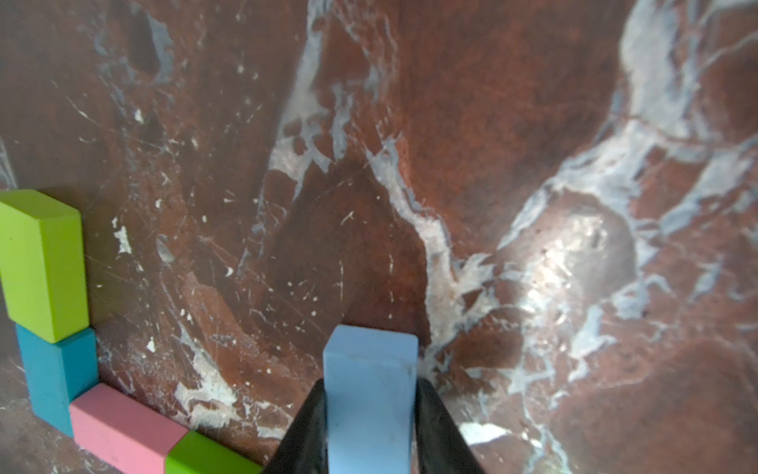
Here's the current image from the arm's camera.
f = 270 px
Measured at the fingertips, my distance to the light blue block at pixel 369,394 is 1.4 cm.
